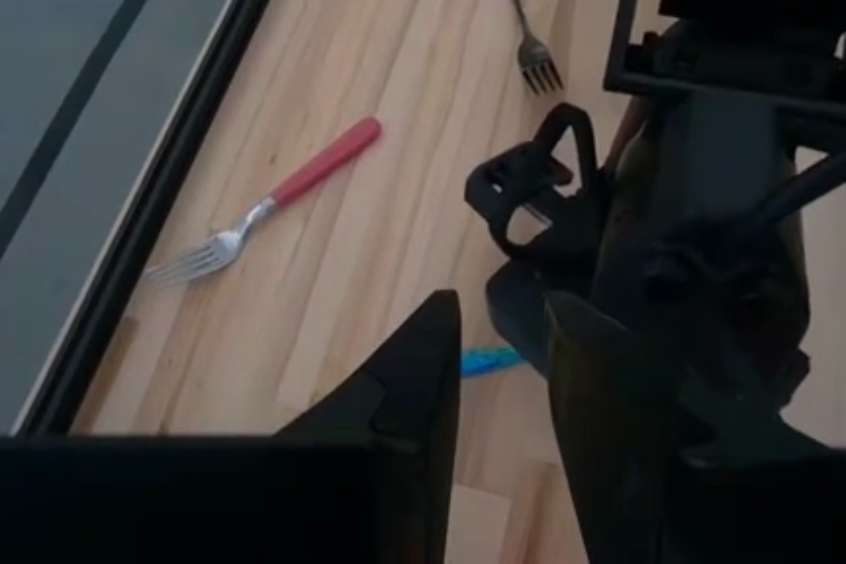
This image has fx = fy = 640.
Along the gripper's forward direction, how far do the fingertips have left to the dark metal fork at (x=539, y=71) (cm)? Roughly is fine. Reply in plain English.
The dark metal fork at (x=539, y=71) lies ahead of the gripper tips, along the gripper axis, by 39 cm.
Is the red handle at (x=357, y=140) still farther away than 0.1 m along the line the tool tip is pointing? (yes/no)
Yes.
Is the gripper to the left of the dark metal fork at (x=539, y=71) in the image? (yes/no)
Yes.
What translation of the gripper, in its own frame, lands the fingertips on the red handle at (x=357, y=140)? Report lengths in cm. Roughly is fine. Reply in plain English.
In gripper coordinates, the offset from the fingertips to the red handle at (x=357, y=140) is 9 cm left, 5 cm down and 37 cm forward.
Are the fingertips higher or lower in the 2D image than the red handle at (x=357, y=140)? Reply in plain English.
In the 2D image, the fingertips appear lower than the red handle at (x=357, y=140).
